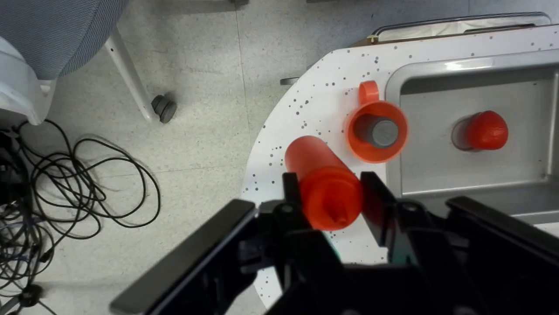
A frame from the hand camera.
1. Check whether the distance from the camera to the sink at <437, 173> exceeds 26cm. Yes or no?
yes
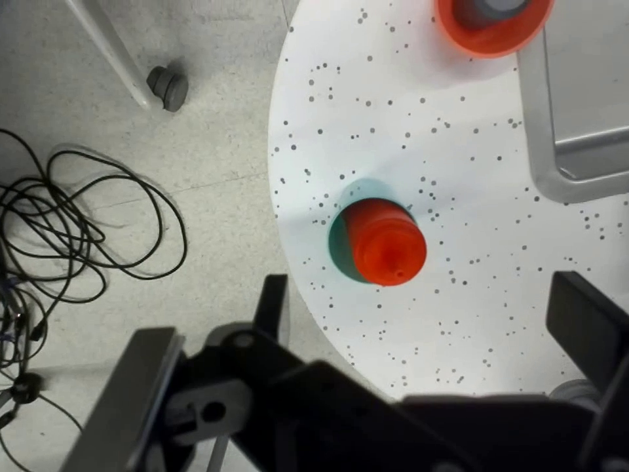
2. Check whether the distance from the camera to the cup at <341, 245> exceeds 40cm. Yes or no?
no
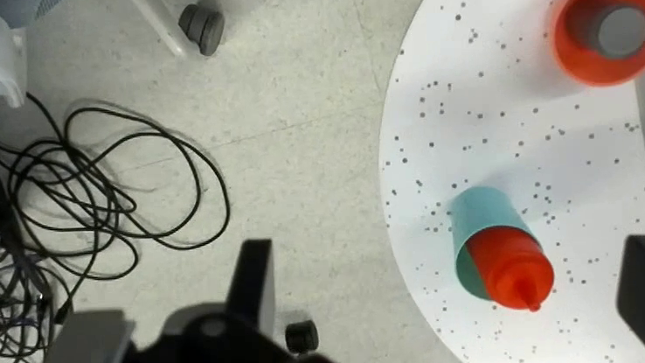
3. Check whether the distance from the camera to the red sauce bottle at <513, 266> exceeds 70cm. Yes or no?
no
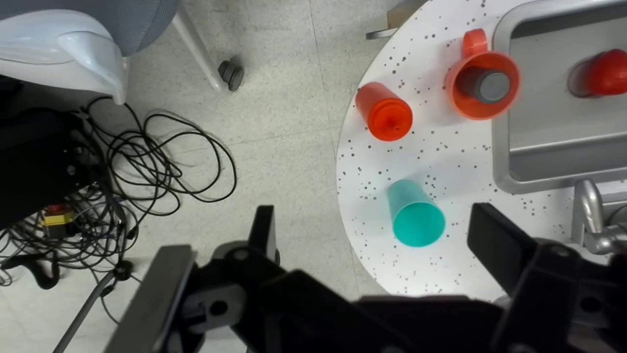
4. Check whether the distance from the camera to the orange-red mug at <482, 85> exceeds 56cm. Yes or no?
no
